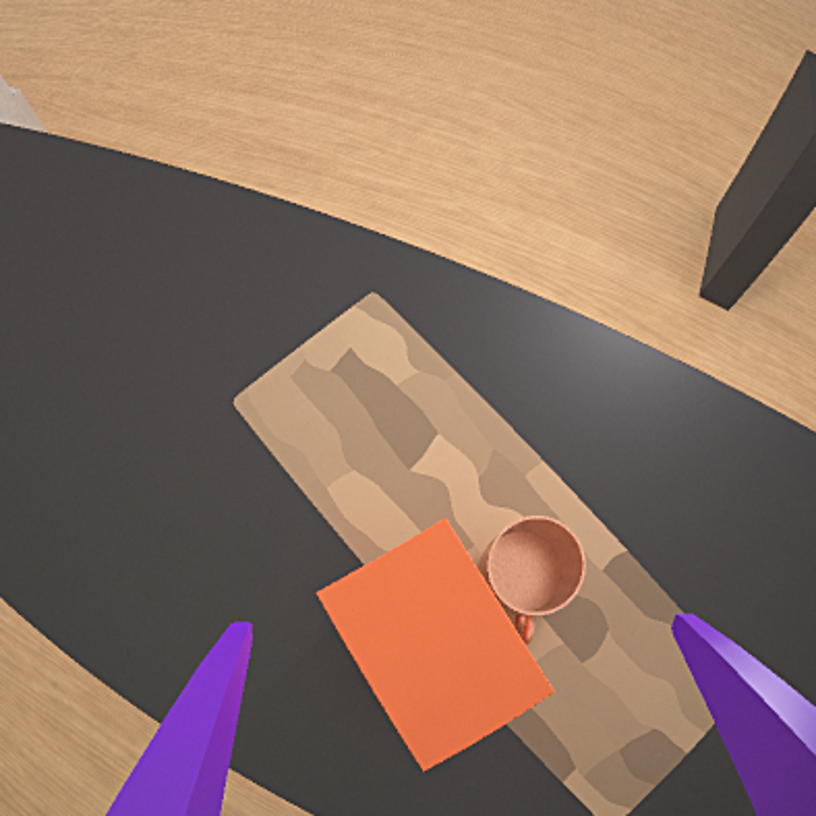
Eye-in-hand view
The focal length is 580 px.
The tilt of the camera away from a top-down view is 21 degrees.
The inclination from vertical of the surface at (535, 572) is 90 degrees.
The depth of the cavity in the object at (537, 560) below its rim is 72mm.
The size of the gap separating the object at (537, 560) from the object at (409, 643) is 21mm.
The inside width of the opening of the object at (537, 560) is 81mm.
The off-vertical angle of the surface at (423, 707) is 90 degrees.
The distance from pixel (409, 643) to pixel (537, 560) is 258mm.
